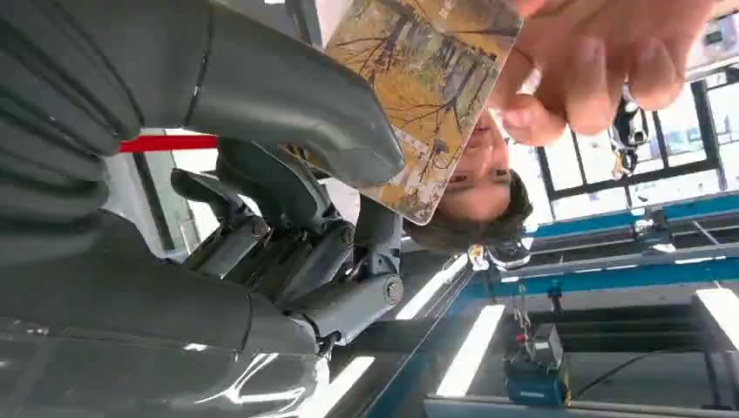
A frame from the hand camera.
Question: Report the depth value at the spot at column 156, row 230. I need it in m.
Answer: 3.57

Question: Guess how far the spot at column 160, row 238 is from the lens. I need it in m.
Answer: 3.58

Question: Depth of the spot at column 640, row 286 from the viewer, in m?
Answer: 3.49

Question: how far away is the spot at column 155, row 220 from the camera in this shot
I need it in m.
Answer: 3.57

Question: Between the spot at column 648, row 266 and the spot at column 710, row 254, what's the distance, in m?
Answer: 0.47

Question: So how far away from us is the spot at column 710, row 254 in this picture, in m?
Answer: 3.34

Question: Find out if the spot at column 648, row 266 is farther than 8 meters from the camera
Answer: No.

